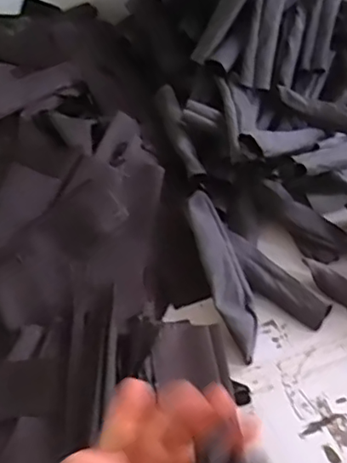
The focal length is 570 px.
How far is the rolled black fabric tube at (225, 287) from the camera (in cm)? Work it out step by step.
Endpoints: (191, 194), (253, 351)
Physical span ~ 16.6 cm
Apparent span = sqrt((253 - 191)**2 + (351 - 194)**2) = 169 px
Distance from the camera = focal length * physical span / apparent span = 570 * 16.6 / 169 = 56.0 cm
